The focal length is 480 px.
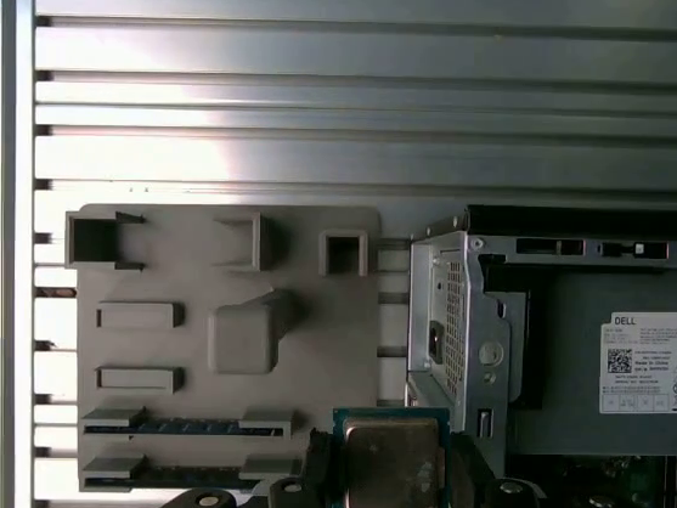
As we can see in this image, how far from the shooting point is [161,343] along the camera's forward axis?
1.147 feet

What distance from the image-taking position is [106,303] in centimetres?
34.0

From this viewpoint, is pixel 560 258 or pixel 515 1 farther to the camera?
pixel 515 1

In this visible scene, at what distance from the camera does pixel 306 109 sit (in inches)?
14.02

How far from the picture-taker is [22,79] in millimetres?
362

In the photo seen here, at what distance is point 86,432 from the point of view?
32.7cm

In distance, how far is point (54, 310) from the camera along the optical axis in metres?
0.360

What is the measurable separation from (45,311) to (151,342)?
0.278 feet

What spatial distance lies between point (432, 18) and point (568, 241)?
0.786ft

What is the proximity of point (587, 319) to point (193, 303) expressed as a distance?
0.260 meters

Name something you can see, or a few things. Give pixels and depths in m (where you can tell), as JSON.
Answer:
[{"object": "grey tray", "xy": [163, 278], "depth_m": 0.350}, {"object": "case", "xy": [455, 322]}, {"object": "psu", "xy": [625, 332], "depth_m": 0.192}, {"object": "ribbed metal worktop", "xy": [332, 89], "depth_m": 0.356}]

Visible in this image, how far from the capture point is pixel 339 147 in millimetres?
355

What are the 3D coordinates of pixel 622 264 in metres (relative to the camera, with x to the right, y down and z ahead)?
(0.112, 0.004, 0.183)

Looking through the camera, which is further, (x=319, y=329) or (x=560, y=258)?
(x=319, y=329)

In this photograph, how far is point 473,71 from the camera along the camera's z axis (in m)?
0.352

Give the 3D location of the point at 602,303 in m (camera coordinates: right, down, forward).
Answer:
(0.108, 0.020, 0.192)

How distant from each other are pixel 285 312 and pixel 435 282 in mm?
104

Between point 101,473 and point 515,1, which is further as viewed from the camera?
point 515,1
